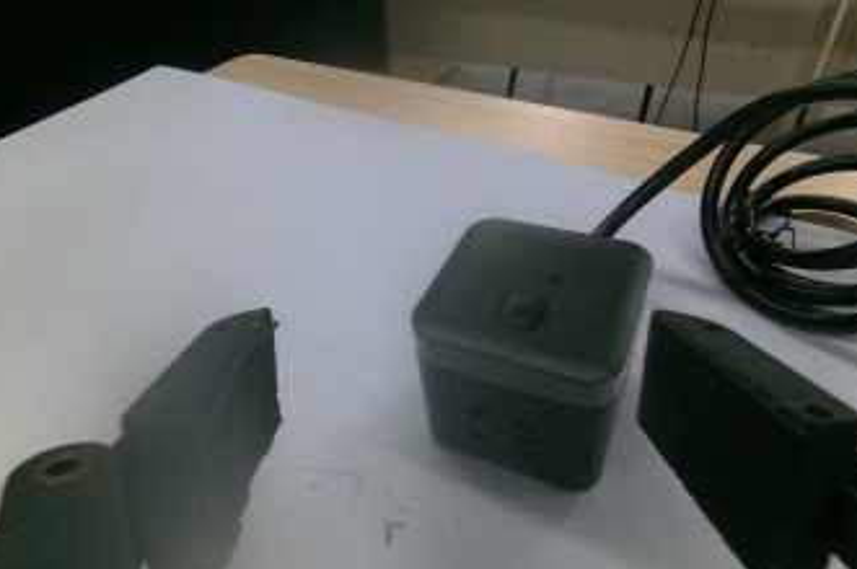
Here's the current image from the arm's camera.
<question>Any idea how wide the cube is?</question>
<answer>2.3 inches</answer>
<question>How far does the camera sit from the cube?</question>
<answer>5.8 inches</answer>
